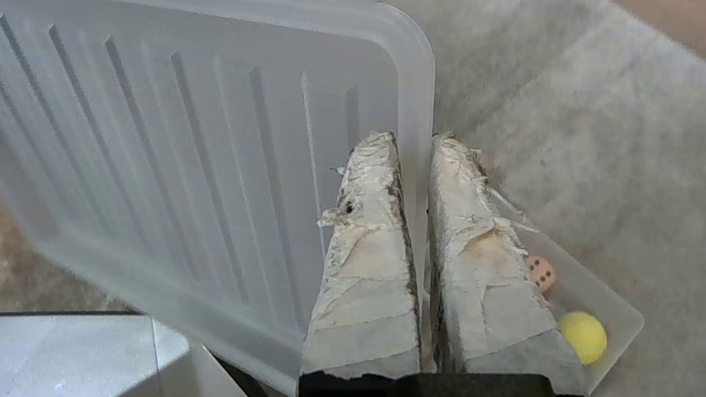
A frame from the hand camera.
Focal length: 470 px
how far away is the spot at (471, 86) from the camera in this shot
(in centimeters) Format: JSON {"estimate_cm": 85.5}
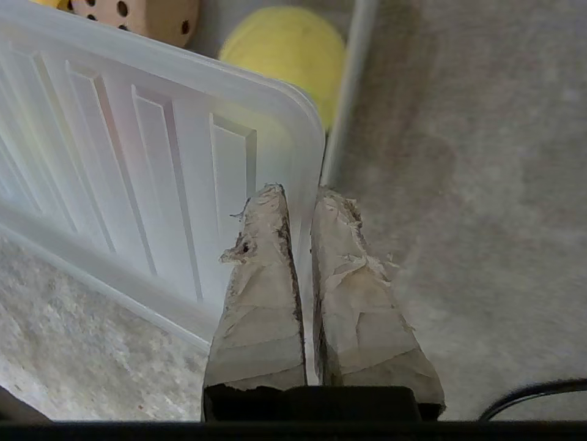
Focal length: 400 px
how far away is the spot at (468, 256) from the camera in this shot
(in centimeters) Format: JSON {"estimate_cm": 26.6}
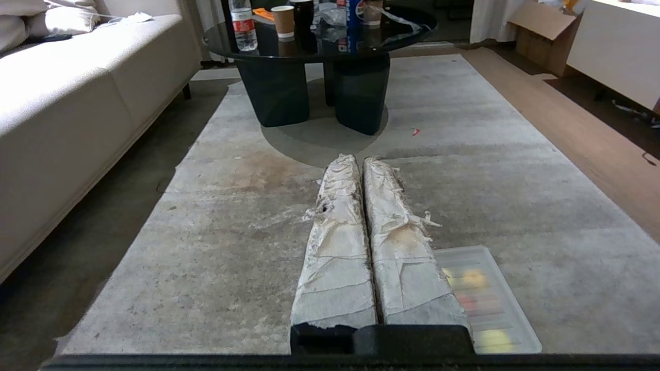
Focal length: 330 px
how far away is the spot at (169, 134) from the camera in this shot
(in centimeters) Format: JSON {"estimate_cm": 161.4}
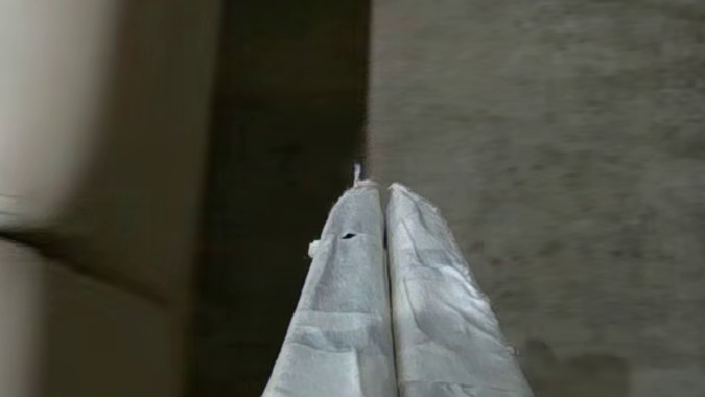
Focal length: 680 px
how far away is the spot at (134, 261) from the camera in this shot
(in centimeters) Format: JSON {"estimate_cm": 35.2}
